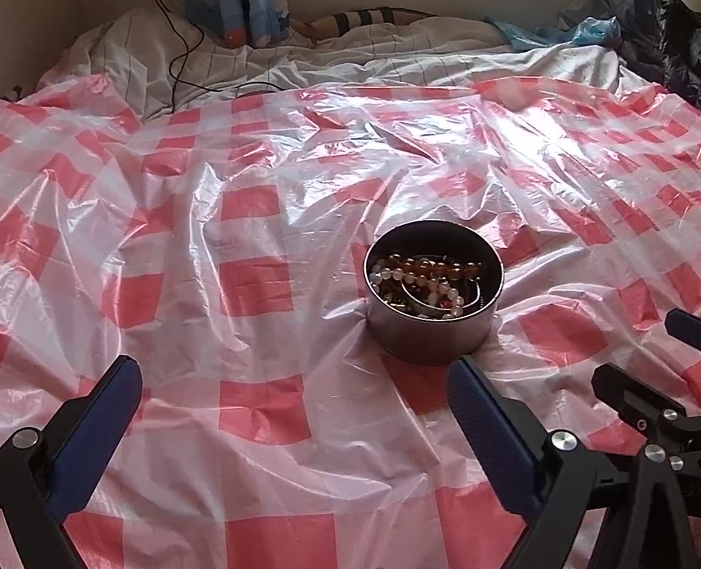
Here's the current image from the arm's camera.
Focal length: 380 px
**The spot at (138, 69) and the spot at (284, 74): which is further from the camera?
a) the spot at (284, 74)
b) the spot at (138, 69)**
a)

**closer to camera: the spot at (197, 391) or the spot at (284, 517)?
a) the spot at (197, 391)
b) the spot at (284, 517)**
b)

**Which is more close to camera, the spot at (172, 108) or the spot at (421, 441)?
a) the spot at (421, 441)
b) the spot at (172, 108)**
a)

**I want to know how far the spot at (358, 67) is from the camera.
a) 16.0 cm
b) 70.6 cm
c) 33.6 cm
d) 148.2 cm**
b)

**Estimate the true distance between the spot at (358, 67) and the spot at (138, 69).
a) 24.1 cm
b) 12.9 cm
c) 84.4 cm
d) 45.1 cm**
d)

